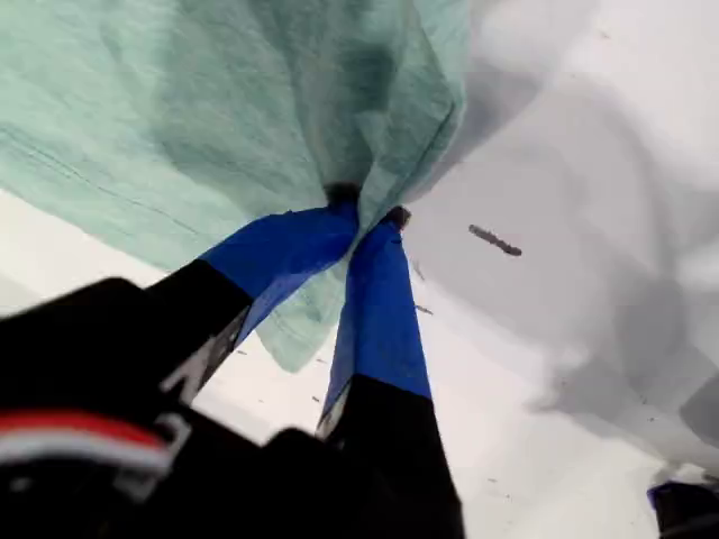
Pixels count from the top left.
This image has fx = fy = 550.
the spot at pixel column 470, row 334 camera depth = 0.203 meters
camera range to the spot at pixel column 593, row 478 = 0.235 meters
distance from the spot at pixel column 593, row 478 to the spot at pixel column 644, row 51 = 0.181 meters
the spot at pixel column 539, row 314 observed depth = 0.187 meters
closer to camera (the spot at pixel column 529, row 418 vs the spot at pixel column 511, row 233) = the spot at pixel column 511, row 233
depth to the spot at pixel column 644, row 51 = 0.122 meters
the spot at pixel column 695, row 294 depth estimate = 0.164 meters
